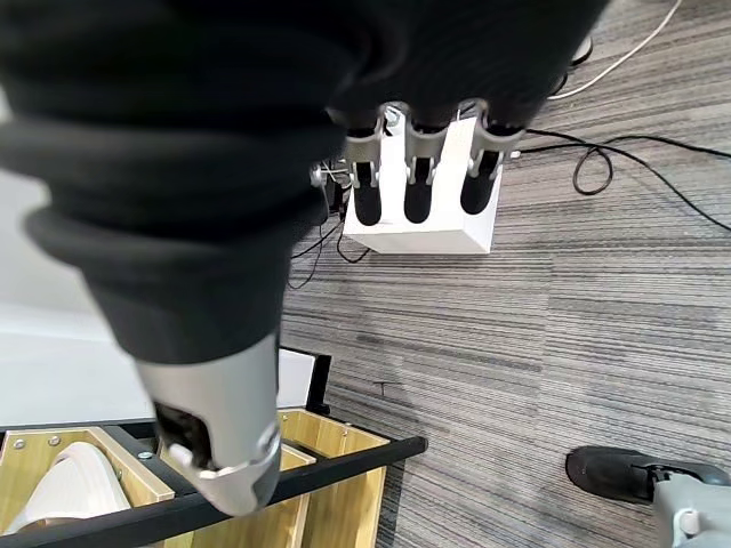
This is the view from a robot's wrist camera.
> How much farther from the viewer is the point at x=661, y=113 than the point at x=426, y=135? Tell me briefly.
Something like 17.4 inches.
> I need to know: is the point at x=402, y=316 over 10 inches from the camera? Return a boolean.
True
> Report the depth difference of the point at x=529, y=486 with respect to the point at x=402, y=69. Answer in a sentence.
The point at x=529, y=486 is farther by 20.1 inches.
